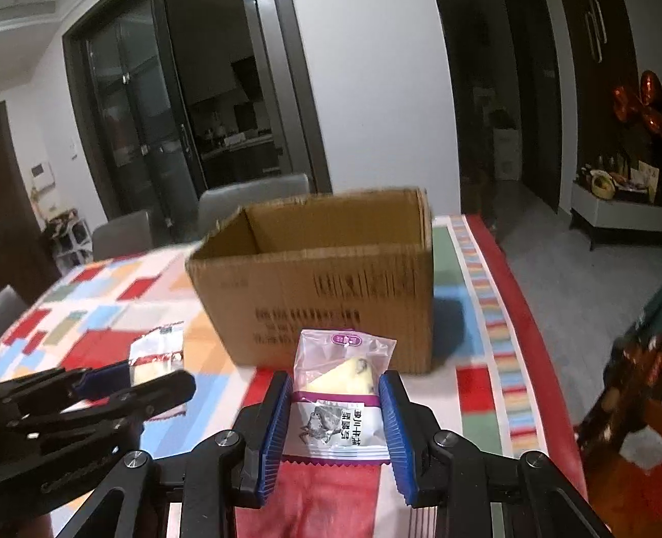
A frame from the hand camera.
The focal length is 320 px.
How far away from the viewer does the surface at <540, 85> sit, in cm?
199.1cm
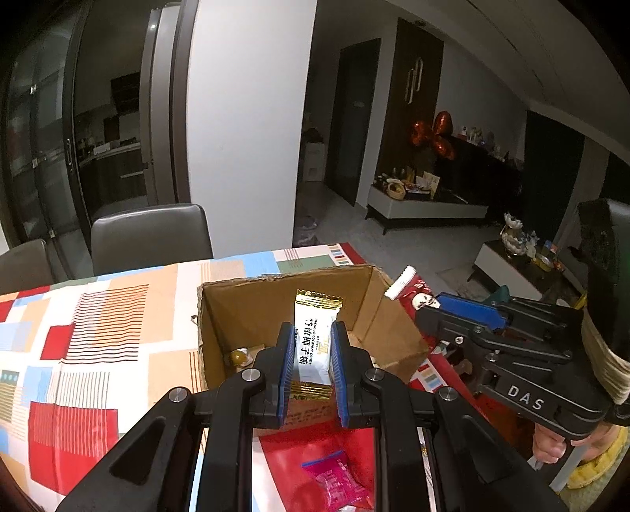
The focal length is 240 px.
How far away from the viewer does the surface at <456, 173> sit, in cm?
245.9cm
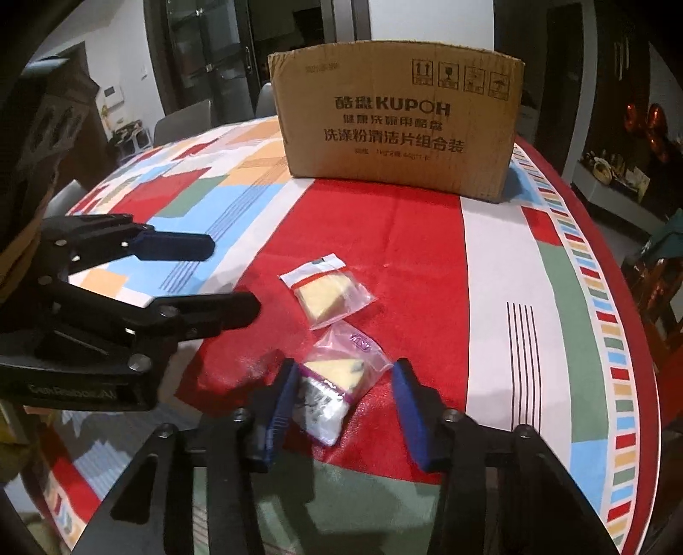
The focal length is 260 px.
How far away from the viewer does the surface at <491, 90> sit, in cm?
13.9cm
